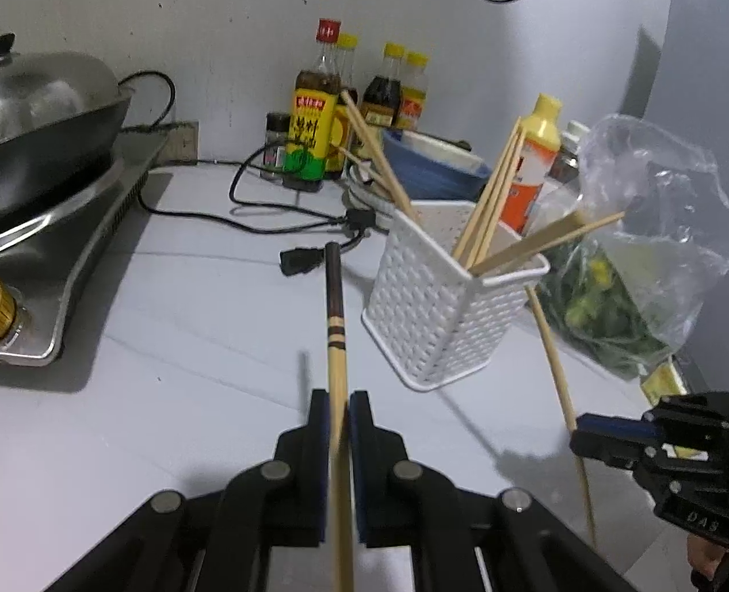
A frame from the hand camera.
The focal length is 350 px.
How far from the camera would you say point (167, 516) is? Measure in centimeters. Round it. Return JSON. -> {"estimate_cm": 6}
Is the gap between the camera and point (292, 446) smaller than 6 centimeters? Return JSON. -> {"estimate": false}
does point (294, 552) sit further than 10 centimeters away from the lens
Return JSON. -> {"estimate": true}
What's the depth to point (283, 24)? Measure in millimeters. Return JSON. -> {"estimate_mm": 424}
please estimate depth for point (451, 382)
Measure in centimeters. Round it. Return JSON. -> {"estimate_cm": 29}
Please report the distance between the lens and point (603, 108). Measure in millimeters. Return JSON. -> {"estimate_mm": 661}
